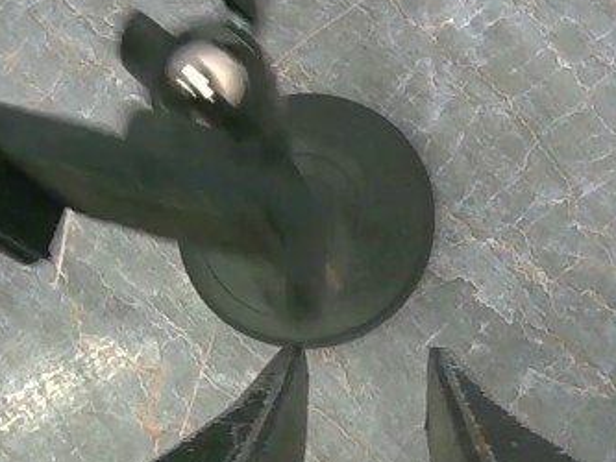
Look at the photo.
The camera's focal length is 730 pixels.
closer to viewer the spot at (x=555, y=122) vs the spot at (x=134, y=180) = spot at (x=134, y=180)
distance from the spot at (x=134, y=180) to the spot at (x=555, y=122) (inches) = 8.2
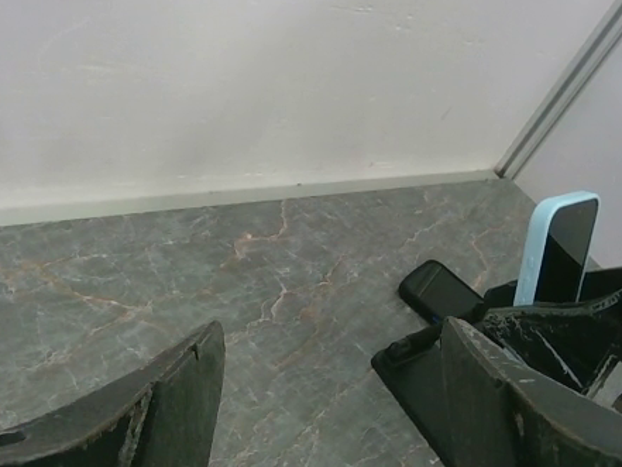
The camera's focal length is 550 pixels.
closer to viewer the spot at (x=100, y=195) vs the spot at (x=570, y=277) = spot at (x=570, y=277)
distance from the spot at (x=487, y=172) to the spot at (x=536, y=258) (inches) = 21.6
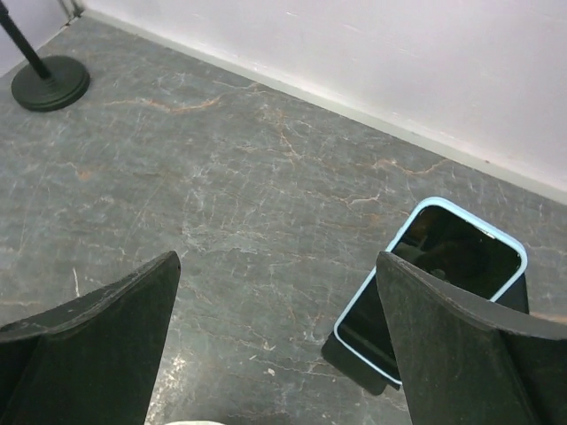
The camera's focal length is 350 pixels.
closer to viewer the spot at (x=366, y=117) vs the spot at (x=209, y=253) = spot at (x=209, y=253)
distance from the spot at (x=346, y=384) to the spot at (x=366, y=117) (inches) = 14.2
